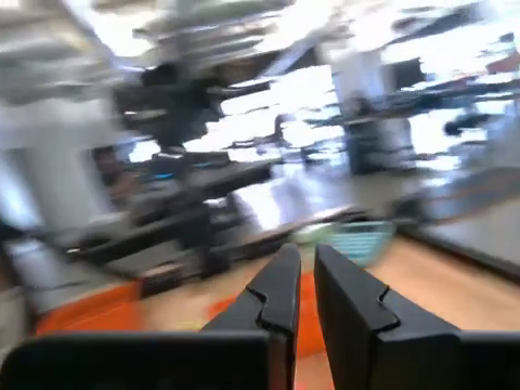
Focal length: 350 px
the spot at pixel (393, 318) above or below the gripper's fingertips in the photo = Below.
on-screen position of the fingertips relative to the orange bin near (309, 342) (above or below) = Above.
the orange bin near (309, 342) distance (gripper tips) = 13.5 inches.
